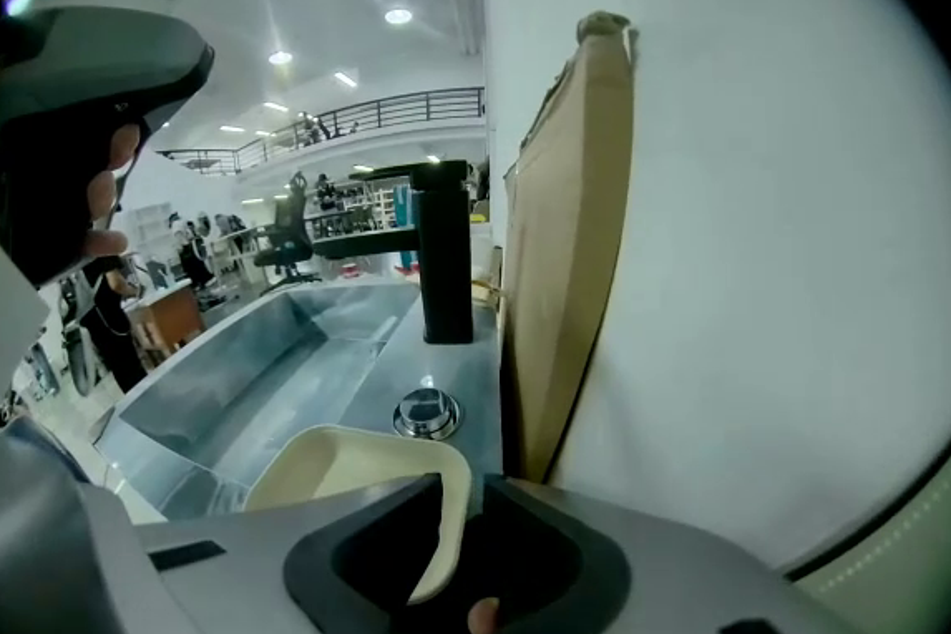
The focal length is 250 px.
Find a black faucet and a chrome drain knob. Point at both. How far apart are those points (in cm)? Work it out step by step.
Black faucet: pixel (443, 251), depth ≈ 22.0 cm
Chrome drain knob: pixel (424, 410), depth ≈ 17.4 cm
Offset across the image ≈ 13.4 cm
Depth offset = 22.0 - 17.4 = 4.6 cm
Total distance = √(offset across the image² + depth offset²) = √(13.4² + 4.6²) = 14.2 cm
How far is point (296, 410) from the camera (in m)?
0.356
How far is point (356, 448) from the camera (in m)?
0.140
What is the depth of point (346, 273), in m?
1.102
